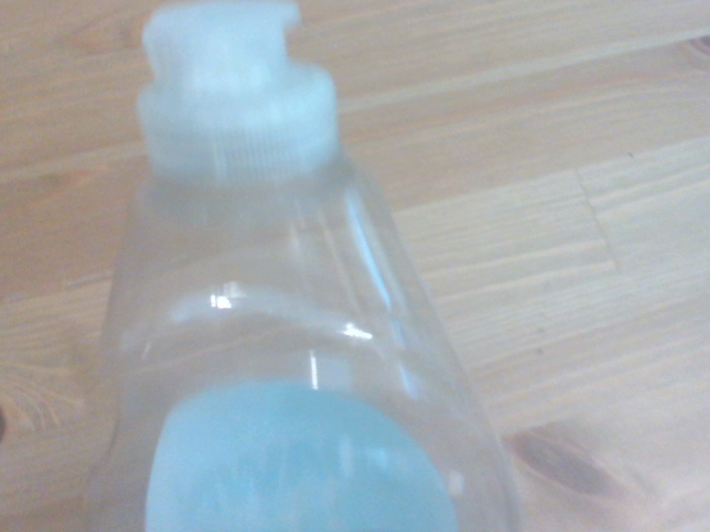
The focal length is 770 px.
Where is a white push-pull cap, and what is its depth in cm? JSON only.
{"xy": [236, 113], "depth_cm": 31.0}
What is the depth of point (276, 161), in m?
0.31
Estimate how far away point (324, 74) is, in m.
0.33
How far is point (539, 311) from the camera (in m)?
0.31
